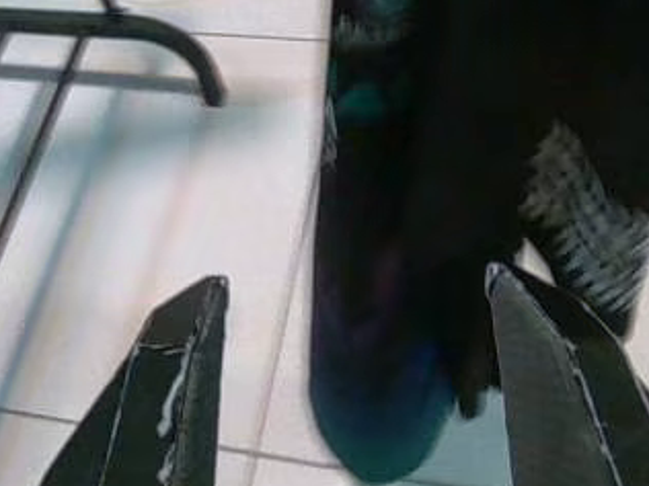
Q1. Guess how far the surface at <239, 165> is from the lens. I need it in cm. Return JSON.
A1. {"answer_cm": 96.0}

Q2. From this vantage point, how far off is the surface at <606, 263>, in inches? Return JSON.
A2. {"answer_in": 13.9}

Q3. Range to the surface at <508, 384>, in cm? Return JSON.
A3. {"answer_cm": 10.8}

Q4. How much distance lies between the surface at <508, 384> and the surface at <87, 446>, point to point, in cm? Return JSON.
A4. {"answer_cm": 5.4}

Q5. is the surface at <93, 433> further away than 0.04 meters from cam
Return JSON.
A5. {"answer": true}

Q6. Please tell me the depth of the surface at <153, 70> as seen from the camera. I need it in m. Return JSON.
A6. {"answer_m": 1.045}

